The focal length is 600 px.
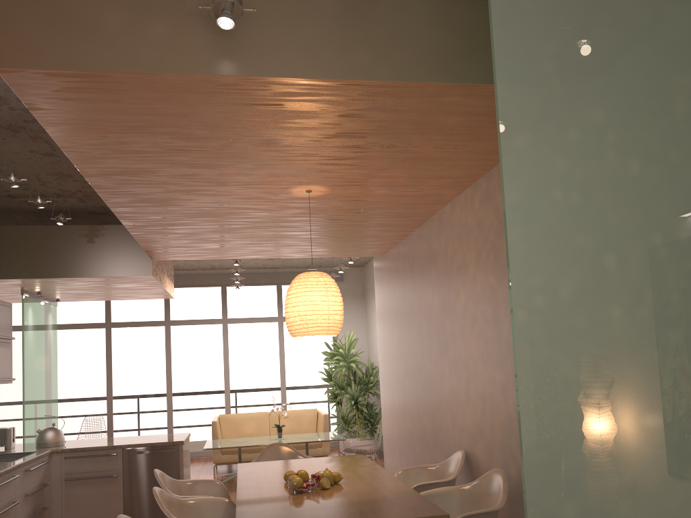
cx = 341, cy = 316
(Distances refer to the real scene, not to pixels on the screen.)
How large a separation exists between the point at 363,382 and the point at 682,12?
868cm

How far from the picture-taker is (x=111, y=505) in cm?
558

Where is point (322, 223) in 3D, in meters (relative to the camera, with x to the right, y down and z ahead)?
(-0.16, -0.82, 5.20)

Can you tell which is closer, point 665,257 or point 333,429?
point 665,257

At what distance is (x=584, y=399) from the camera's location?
4.94 feet

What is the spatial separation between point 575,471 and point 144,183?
328 centimetres

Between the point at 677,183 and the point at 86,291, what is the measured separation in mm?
7106

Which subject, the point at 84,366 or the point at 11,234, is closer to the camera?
the point at 11,234

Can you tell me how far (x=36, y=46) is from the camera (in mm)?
2378

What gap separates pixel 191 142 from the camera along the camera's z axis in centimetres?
321

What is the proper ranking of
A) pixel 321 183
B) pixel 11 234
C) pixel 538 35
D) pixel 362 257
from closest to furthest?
pixel 538 35
pixel 321 183
pixel 11 234
pixel 362 257

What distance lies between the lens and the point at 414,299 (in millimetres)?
5735

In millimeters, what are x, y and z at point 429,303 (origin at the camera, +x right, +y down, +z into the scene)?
(786, -121, 5296)

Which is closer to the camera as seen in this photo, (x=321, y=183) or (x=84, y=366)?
(x=321, y=183)

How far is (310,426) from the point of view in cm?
979

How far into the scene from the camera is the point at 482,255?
4119 mm

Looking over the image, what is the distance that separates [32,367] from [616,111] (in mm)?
7363

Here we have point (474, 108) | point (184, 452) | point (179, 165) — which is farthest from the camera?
point (184, 452)

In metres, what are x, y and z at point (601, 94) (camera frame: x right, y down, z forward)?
(0.69, -0.59, 1.59)

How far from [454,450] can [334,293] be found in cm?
174

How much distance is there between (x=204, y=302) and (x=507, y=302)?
800cm

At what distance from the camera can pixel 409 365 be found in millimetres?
5975

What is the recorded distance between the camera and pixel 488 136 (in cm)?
333
